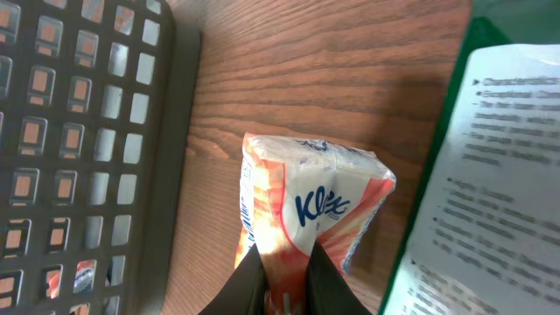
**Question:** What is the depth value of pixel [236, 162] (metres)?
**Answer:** 0.218

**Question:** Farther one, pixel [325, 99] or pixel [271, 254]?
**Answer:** pixel [325, 99]

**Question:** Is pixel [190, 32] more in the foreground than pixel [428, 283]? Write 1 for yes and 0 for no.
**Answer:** 0

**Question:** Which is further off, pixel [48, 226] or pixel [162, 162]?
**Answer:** pixel [162, 162]

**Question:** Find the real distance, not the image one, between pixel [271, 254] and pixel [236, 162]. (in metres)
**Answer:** 0.146

